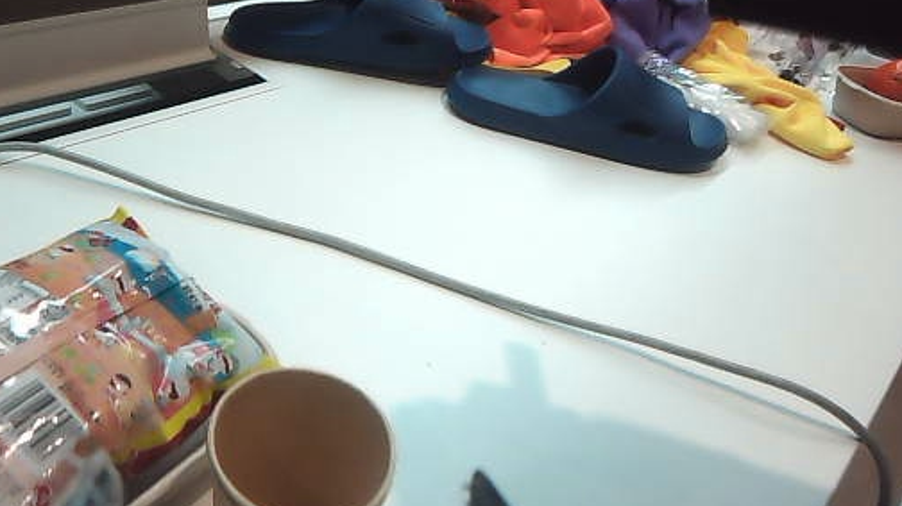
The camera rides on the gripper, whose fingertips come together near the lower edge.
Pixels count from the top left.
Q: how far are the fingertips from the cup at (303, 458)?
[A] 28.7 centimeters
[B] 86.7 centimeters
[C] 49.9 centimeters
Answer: A
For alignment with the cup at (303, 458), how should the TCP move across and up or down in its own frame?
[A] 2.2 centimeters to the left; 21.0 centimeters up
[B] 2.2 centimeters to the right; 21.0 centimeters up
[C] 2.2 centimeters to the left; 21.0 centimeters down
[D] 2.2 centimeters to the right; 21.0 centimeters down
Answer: C
